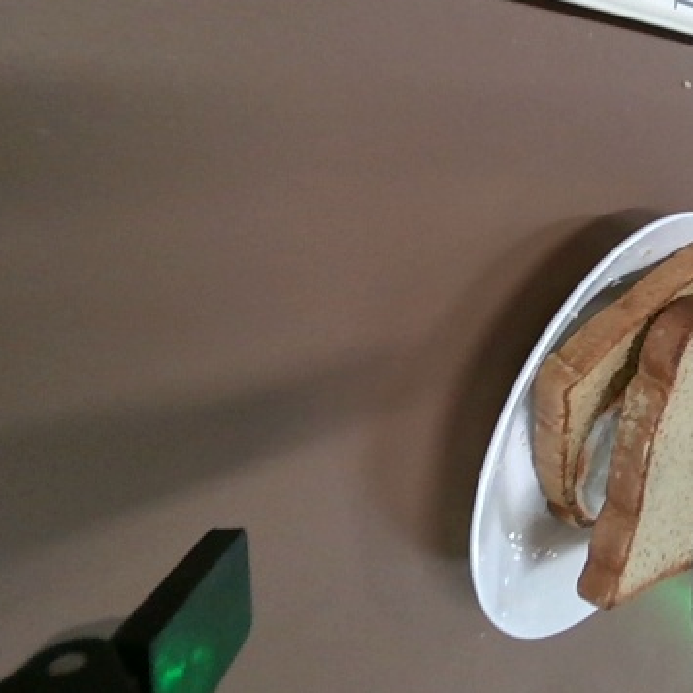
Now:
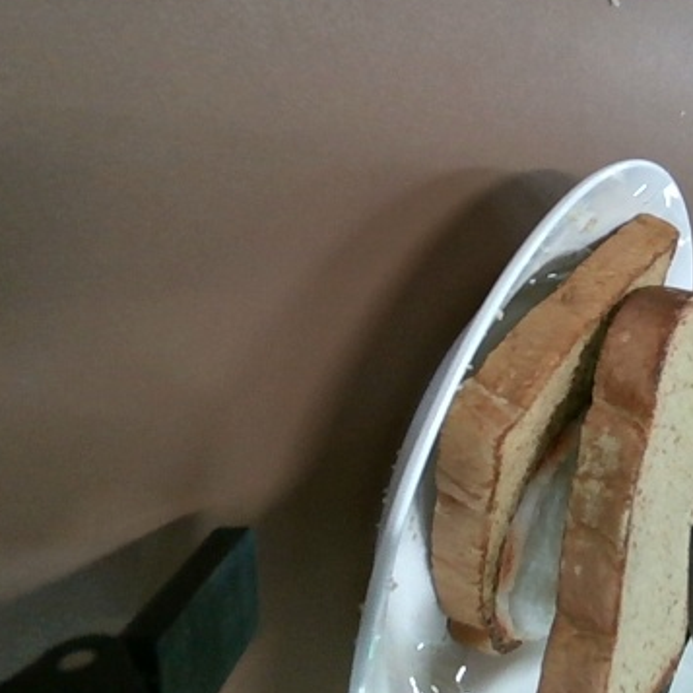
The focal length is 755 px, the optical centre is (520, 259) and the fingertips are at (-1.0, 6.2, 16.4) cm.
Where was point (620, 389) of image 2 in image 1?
[653, 365]
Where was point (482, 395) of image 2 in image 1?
[558, 364]
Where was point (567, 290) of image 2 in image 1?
[628, 297]
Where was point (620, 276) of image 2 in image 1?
[666, 289]
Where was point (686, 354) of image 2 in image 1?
out of view
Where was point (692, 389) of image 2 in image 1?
out of view
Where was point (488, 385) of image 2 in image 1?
[563, 358]
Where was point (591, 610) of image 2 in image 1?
[624, 499]
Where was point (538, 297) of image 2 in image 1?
[609, 301]
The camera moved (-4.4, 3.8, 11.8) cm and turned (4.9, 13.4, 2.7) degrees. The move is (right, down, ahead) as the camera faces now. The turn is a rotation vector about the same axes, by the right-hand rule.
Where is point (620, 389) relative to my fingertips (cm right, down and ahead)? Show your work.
Same point in image 1: (653, 365)
Lens distortion: small
Corrected for the turn = (653, 365) rotated by (-4.9, -13.4, -2.7) degrees = (482, 428)
Parallax in x = 482 - 620 = -138 px
Pixels from centre = 482 - 520 = -38 px
Depth = (focal length * move right - pixels from centre * move ahead) / parallax = (755 * (-4.4) - (-38) * 11.8) / (-138) = (-3322 - (-448.4)) / (-138) = -2873.6 / (-138) = 20.8 cm
Right of the camera = (x - centre x) * depth / focal length = (620 - 520) * 20.8 / 755 = 2.8 cm
Down from the camera = (y - centre y) * depth / focal length = (389 - 259) * 20.8 / 755 = 3.6 cm
Offset = (right, down, depth) - fingertips = (2.8, 3.6, 20.8) - (-1.0, 6.2, 16.4) = (3.8, -2.6, 4.4) cm
Between the fingers? no
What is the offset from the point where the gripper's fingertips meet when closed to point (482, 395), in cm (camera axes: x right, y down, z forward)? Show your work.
Same point in image 1: (558, 364)
Lens distortion: small
Corrected for the turn = (558, 364) rotated by (-4.9, -13.4, -2.7) degrees = (386, 435)
Parallax in x = 386 - 482 = -96 px
Pixels from centre = 386 - 520 = -134 px
Depth = (focal length * move right - pixels from centre * move ahead) / parallax = (755 * (-4.4) - (-134) * 11.8) / (-96) = (-3322 - (-1581.2)) / (-96) = -1740.8 / (-96) = 18.1 cm
Right of the camera = (x - centre x) * depth / focal length = (482 - 520) * 18.1 / 755 = -0.9 cm
Down from the camera = (y - centre y) * depth / focal length = (395 - 259) * 18.1 / 755 = 3.3 cm
Offset = (right, down, depth) - fingertips = (-0.9, 3.3, 18.1) - (-1.0, 6.2, 16.4) = (0.1, -2.9, 1.7) cm
Between the fingers? no
